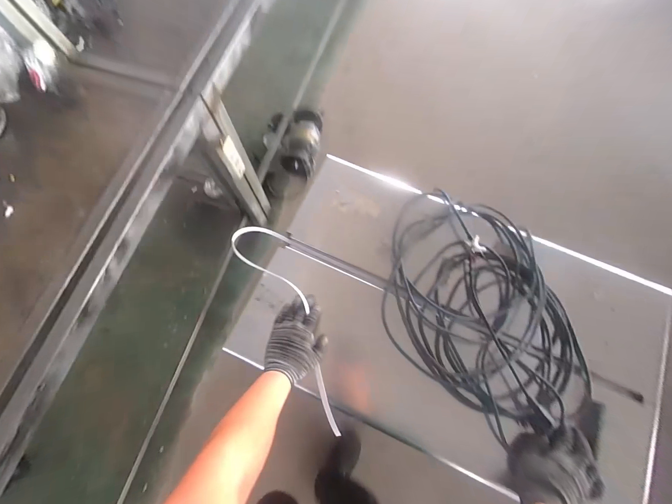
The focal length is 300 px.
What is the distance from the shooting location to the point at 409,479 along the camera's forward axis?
102.1 cm

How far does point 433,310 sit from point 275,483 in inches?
37.08

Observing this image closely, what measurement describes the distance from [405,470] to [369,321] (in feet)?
1.693

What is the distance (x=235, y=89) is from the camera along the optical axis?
1.749 meters

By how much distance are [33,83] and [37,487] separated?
57.99 inches

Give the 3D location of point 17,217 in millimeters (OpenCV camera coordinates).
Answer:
(-740, -79, 700)

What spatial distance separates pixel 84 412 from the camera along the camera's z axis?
129.3 centimetres

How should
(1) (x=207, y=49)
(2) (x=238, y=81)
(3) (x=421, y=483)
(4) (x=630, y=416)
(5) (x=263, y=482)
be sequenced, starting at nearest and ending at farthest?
1. (4) (x=630, y=416)
2. (1) (x=207, y=49)
3. (3) (x=421, y=483)
4. (5) (x=263, y=482)
5. (2) (x=238, y=81)

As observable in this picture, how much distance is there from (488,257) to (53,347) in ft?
3.149

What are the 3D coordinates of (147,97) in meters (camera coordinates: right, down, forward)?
(-0.511, -0.418, 0.816)

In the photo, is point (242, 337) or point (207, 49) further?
point (207, 49)

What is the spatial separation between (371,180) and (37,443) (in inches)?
65.89

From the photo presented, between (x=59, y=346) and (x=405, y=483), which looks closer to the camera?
(x=59, y=346)

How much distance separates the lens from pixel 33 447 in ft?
3.998

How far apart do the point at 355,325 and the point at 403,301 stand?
52.8 cm

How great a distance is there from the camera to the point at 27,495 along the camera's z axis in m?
1.170

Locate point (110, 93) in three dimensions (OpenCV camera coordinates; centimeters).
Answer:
(-61.0, -42.9, 81.7)

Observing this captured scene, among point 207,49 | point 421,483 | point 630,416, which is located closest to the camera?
point 630,416

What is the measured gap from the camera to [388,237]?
2.447ft

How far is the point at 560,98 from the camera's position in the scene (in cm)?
125.6

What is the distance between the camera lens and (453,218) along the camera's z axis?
0.764m

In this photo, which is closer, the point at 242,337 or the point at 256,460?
the point at 256,460

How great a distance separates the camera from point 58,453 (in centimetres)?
123.7
